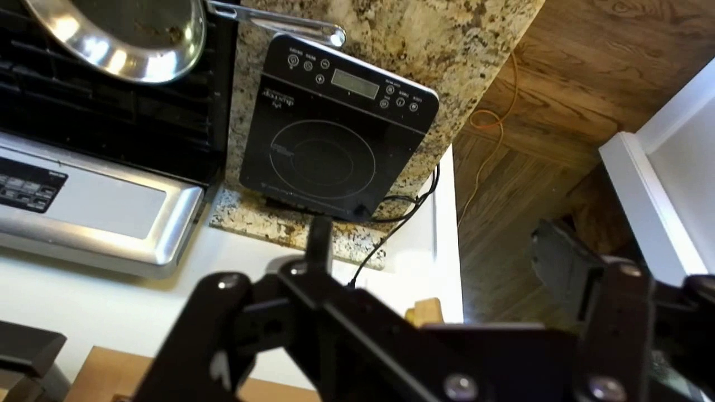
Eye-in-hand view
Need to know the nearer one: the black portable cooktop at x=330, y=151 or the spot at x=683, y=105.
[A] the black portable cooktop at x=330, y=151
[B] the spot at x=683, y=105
[A] the black portable cooktop at x=330, y=151
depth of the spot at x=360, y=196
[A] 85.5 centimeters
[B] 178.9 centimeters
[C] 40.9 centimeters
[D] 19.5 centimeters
[A] 85.5 centimeters
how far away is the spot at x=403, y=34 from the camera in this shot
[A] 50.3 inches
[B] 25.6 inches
[B] 25.6 inches
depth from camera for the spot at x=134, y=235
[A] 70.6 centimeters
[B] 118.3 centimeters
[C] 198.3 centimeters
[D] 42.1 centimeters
[A] 70.6 centimeters
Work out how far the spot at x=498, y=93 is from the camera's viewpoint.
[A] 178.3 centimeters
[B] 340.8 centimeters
[A] 178.3 centimeters
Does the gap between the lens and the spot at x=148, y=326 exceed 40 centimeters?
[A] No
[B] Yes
[B] Yes
